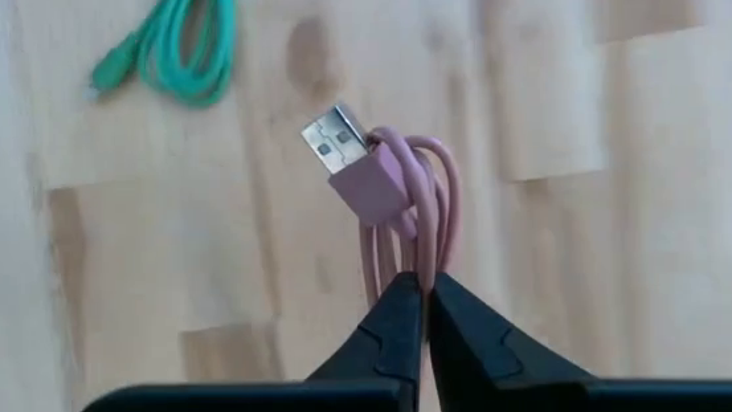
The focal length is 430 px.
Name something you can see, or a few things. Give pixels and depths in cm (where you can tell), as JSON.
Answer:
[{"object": "pink USB cable", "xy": [405, 207]}, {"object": "table", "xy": [643, 97], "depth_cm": 16.1}]

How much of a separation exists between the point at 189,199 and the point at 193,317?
4.7 cm

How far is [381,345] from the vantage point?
67mm

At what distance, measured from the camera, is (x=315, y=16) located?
6.65 inches

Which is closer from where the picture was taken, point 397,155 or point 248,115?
point 397,155

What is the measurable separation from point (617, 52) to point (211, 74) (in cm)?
15.6

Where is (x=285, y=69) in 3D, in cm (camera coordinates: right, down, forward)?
(-3.1, -5.3, 17.0)

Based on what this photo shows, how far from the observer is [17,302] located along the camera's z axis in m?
0.18

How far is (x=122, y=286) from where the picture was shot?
0.18 metres

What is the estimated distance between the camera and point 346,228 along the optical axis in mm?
170

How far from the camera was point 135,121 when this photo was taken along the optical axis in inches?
6.86

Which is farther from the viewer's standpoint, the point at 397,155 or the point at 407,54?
the point at 407,54

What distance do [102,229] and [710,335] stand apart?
247mm

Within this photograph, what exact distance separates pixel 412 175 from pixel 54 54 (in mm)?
162

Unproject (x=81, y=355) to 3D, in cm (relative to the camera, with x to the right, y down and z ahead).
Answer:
(-11.6, 6.1, 17.8)

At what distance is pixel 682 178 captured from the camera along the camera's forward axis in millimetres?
161

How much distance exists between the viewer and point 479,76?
16.5cm

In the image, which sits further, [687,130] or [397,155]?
[687,130]
